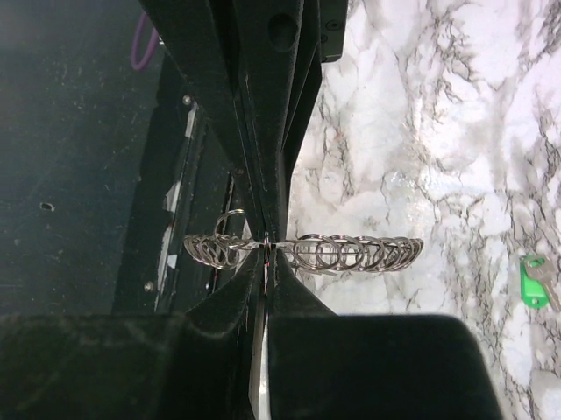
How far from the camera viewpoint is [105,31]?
494 mm

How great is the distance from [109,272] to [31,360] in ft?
1.47

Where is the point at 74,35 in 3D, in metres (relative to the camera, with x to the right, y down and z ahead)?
(-0.310, -0.263, 0.507)

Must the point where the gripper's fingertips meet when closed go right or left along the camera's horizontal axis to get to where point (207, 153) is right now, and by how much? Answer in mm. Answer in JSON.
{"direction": "left", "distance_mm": 87}

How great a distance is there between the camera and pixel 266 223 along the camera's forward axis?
0.13 m

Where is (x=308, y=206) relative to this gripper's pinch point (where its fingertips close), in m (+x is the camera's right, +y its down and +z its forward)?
(0.034, -0.026, 0.238)

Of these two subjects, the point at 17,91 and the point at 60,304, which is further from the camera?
the point at 17,91

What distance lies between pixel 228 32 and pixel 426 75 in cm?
34.9

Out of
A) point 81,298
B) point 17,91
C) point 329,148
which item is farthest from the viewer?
point 17,91

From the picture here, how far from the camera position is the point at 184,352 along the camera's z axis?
4.1 centimetres

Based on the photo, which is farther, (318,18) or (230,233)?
(230,233)

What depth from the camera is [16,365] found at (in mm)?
32

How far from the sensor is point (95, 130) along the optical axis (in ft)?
1.54

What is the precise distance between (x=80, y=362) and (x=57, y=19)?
0.66 metres

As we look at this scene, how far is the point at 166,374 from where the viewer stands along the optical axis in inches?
1.37

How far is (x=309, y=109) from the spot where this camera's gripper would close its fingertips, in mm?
67

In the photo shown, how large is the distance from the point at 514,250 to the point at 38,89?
25.81 inches

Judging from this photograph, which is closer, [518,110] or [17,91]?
[518,110]

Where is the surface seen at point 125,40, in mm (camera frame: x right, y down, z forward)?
(-222, -243, 482)

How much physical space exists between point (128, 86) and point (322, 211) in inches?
12.60

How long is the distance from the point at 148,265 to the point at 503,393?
1.302 ft

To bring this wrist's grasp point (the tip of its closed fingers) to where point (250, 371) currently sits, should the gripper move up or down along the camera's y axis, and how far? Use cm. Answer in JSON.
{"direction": "down", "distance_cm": 1.7}

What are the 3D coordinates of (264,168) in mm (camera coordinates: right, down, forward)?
(-6, -15, 119)

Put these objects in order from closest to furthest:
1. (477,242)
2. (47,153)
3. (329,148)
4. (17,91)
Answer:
(477,242) < (329,148) < (47,153) < (17,91)

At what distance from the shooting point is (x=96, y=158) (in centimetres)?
46.2

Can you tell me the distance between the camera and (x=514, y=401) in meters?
0.31

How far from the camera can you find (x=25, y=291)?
0.46m
